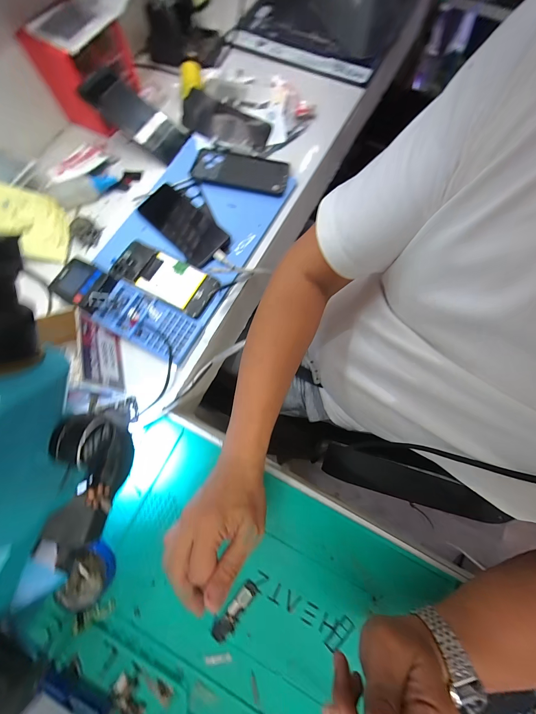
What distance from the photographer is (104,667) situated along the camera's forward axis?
29.9 cm

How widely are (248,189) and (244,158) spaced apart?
0.230 feet

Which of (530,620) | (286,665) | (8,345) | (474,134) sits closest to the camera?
(8,345)

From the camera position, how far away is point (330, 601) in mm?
312

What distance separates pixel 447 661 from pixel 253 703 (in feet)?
0.686

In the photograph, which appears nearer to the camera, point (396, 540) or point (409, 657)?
point (409, 657)

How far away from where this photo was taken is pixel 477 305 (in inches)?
7.89

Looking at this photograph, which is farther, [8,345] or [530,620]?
[530,620]

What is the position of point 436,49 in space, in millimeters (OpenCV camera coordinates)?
(745, -1358, 1185)

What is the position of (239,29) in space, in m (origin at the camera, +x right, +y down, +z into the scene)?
(-0.064, -0.730, 0.598)

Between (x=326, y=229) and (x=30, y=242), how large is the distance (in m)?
0.465

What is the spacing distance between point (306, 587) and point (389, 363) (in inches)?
11.03

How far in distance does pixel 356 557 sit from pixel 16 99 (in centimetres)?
87.2

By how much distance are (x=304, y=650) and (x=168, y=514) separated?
8.42 inches

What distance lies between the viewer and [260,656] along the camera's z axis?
0.983ft

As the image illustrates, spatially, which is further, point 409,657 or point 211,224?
point 211,224

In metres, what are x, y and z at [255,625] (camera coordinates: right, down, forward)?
(-0.014, 0.306, 0.306)

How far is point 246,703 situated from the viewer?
28.9cm

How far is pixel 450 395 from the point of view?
0.242m

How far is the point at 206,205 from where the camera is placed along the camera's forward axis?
467 millimetres

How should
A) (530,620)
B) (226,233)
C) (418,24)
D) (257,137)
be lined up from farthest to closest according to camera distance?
(418,24) > (257,137) > (226,233) > (530,620)

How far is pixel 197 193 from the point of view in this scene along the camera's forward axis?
0.471 m

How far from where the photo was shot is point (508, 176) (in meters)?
0.172
